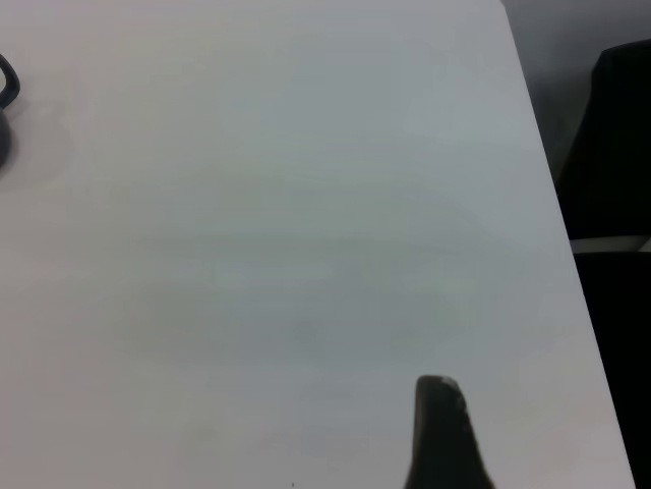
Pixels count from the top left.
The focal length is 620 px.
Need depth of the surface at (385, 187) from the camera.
57 centimetres
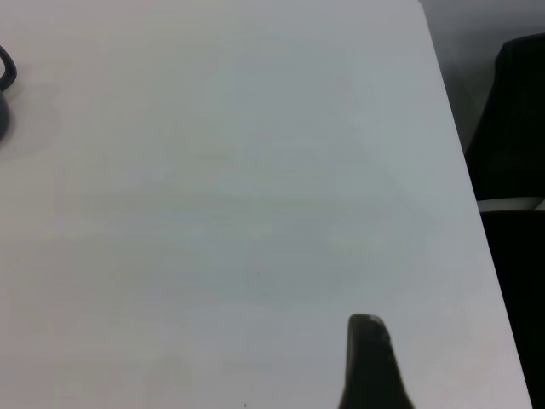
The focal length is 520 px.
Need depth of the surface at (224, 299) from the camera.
48 centimetres
